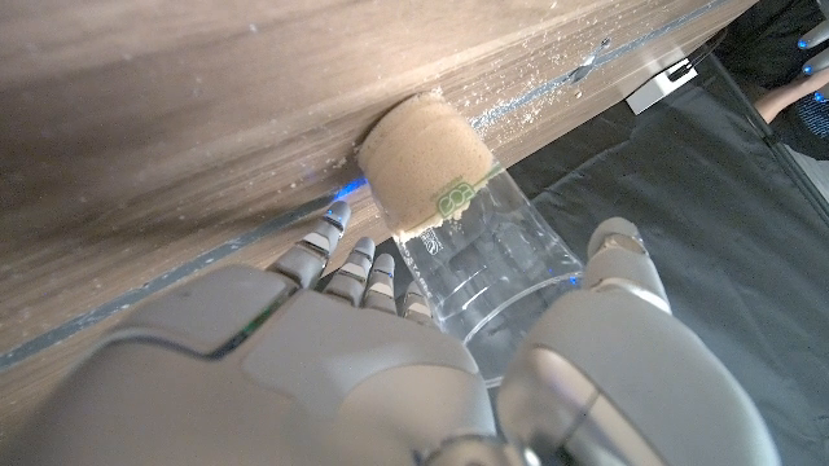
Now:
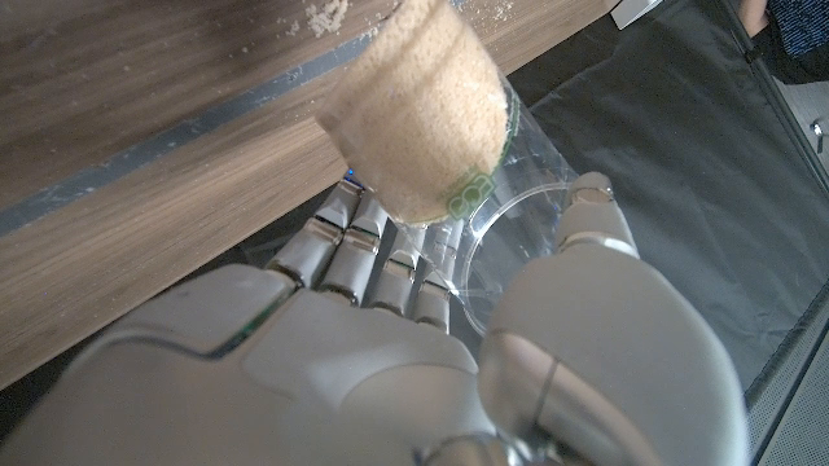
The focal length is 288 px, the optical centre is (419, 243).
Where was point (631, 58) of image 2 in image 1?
[649, 141]
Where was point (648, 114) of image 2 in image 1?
[670, 194]
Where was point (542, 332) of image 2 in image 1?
moved
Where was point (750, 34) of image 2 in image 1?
[767, 120]
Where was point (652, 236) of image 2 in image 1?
[686, 318]
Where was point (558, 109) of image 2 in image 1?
[580, 188]
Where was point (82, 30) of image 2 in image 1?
[146, 201]
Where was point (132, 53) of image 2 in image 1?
[189, 207]
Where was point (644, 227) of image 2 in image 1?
[676, 310]
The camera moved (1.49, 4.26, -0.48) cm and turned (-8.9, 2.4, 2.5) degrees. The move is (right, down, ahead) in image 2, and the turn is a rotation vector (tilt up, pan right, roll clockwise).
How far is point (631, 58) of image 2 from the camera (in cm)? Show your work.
Match in image 1: (649, 141)
Lens distortion: small, but non-square pixels can throw off triangulation
Depth ≈ 66.0 cm
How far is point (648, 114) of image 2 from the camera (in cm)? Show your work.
Match in image 1: (670, 194)
Lens distortion: small, but non-square pixels can throw off triangulation
Depth ≈ 64.8 cm
